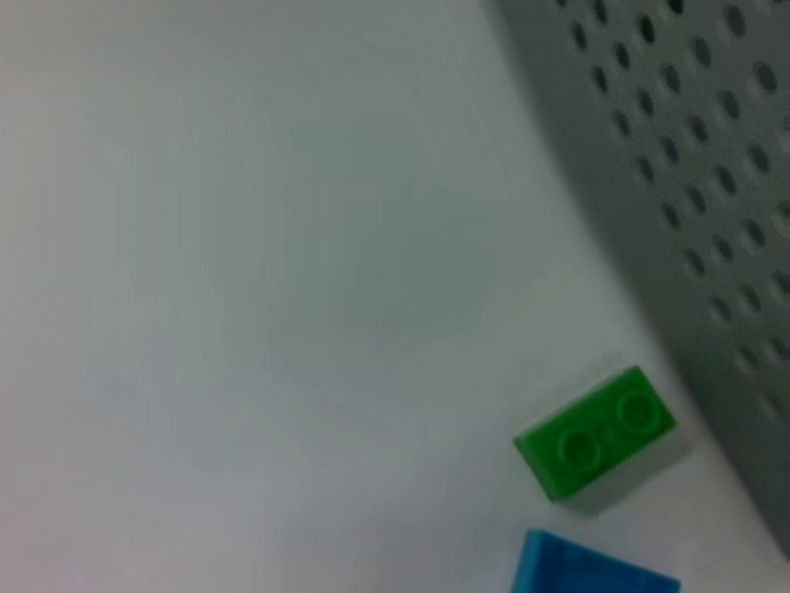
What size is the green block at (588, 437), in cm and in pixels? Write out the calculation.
Actual size ≈ 3.2 cm
Edge pixels: (534, 472), (656, 395)
Size in the image = √((656 − 534)² + (472 − 395)²) = 144 px
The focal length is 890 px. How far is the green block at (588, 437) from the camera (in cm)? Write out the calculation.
Distance from the camera = focal length × actual size / size in the image = 890 × 3.2 / 144 = 19.8 cm
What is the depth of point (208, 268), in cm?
20.6
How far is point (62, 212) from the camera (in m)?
0.206
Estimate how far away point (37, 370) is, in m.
0.196
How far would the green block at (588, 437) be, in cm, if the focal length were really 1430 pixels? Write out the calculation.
Distance from the camera = focal length × actual size / size in the image = 1430 × 3.2 / 144 = 31.8 cm
